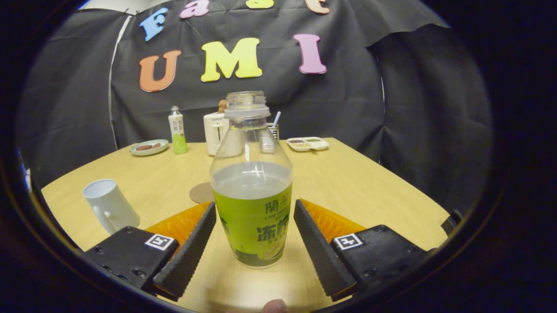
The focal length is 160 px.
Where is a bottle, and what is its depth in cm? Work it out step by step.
Location: (251, 167)
Endpoints: (211, 182), (292, 177)
Size in pixels = sqrt((292 - 211)^2 + (182 - 177)^2) = 81 px
Actual size: about 5.9 cm
Depth = focal length * actual size / size in pixels = 160 * 5.9 / 81 = 11.7 cm
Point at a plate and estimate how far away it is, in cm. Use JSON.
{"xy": [306, 143], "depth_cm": 58.8}
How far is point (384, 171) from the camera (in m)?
0.326
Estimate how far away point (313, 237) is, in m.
0.083
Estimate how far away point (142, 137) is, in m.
0.816
